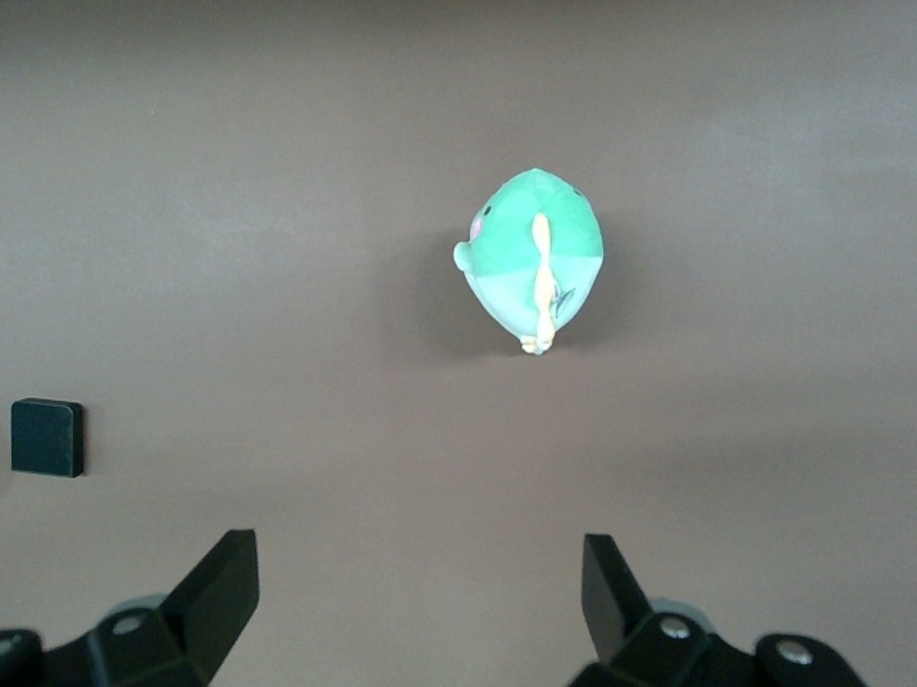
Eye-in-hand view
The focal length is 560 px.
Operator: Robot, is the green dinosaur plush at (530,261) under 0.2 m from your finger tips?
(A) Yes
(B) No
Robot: B
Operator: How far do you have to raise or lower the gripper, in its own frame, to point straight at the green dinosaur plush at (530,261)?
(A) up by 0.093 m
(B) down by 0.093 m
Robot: A
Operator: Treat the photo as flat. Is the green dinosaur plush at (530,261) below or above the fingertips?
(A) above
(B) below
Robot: A
